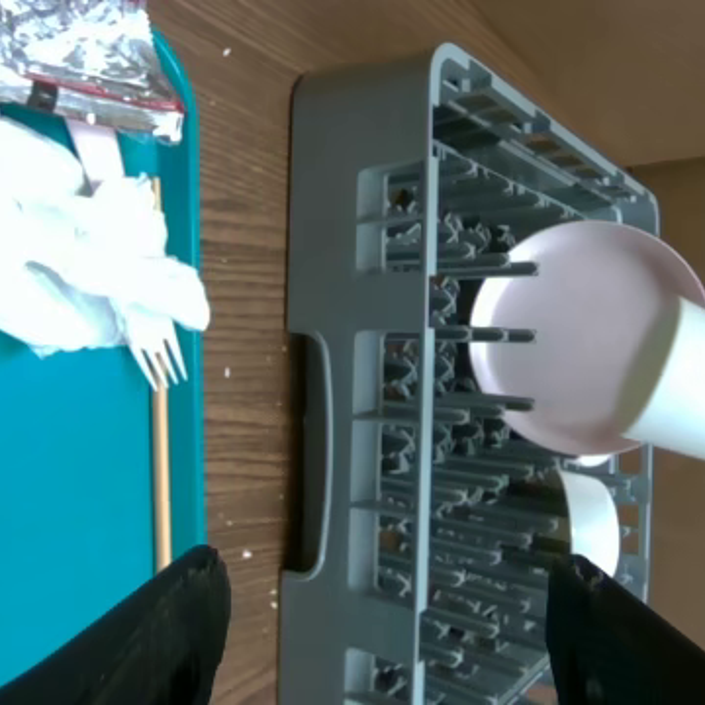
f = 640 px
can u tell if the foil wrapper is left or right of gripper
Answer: Left.
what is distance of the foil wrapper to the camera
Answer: ~24.9 centimetres.
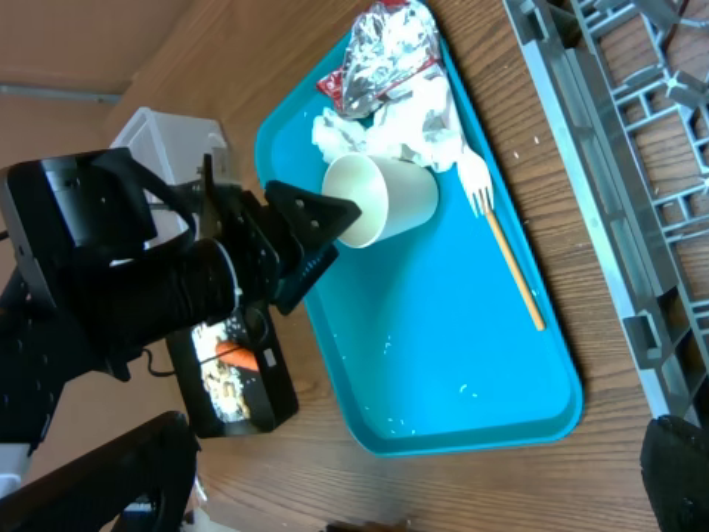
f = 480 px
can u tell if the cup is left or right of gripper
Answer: Left.
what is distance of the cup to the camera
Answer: ~36.9 centimetres.
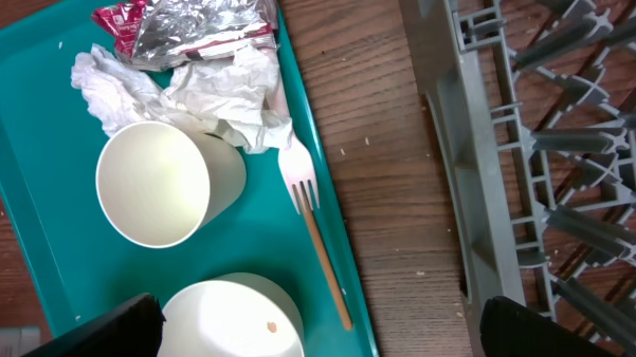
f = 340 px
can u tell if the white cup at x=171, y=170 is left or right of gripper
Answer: Left.
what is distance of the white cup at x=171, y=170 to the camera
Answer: ~26.1 centimetres.
